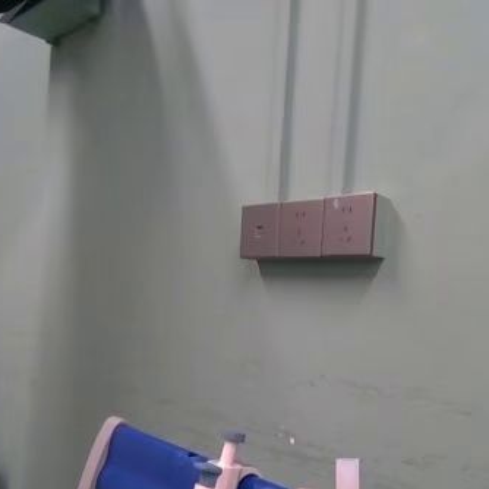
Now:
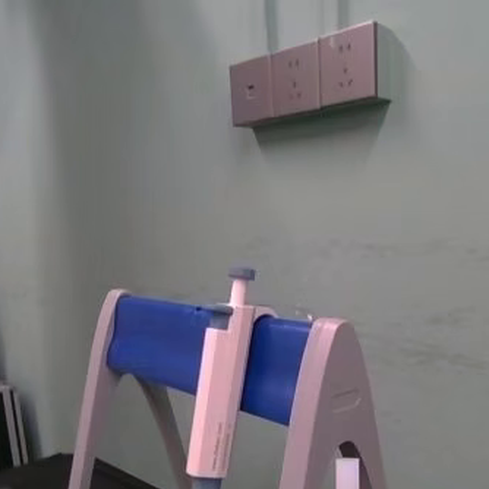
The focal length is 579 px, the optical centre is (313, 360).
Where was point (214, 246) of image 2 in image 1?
[209, 360]
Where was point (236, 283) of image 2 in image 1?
[227, 445]
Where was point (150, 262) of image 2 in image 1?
[145, 365]
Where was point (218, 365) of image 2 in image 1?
out of view
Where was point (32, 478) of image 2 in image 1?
out of view
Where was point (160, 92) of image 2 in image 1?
[176, 215]
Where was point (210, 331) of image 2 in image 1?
[198, 488]
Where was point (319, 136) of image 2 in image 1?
[317, 278]
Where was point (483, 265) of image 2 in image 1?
[457, 417]
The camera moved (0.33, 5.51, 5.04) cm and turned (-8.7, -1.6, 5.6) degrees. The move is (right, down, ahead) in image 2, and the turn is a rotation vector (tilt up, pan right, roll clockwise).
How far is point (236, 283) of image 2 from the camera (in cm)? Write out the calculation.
Match in image 1: (227, 445)
Lens distortion: small
Corrected for the turn = (227, 445) rotated by (8.7, 1.6, -5.6) degrees = (249, 364)
Shift in y = 364 - 283 = 81 px
Pixels from centre = 364 - 360 = 4 px
Depth = (focal length * move down - pixels from centre * move ahead) / shift = (579 * 5.51 - 4 * 5.04) / 81 = (3190.29 - 20.16) / 81 = 3170.13 / 81 = 39.1 cm
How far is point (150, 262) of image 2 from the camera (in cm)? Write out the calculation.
Match in image 1: (145, 365)
Lens distortion: small
Corrected for the turn = (145, 365) rotated by (8.7, 1.6, -5.6) degrees = (158, 293)
Shift in y = 293 - 262 = 31 px
Pixels from centre = 293 - 360 = -67 px
Depth = (focal length * move down - pixels from centre * move ahead) / shift = (579 * 5.51 - (-67) * 5.04) / 31 = (3190.29 - (-337.68)) / 31 = 3527.97 / 31 = 113.8 cm
